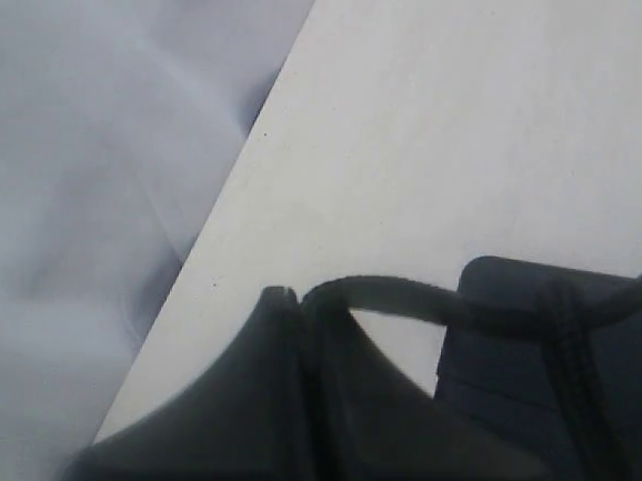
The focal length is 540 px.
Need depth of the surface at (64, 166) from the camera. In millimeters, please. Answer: 383 mm
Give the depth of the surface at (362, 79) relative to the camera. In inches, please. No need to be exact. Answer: 18 in
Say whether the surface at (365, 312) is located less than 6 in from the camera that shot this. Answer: no
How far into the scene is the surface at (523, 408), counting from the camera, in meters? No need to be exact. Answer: 0.24 m
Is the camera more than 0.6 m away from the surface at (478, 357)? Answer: no
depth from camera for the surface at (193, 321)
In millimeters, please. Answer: 442 mm
